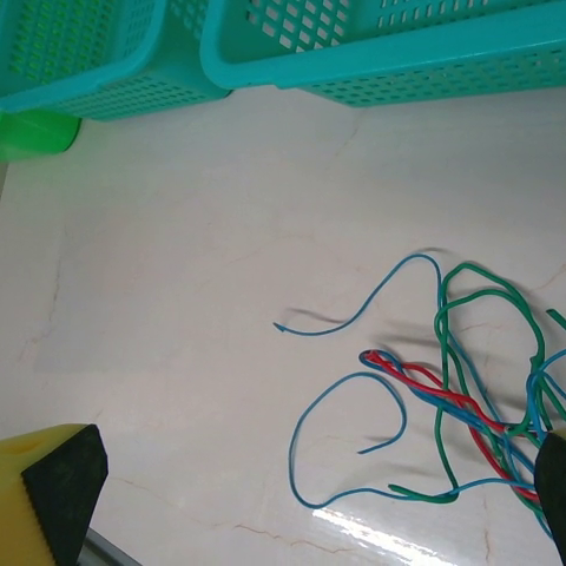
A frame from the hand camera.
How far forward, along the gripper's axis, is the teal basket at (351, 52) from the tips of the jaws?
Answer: 16 cm
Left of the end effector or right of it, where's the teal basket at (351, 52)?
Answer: Right
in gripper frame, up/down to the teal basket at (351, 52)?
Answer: 7 cm up
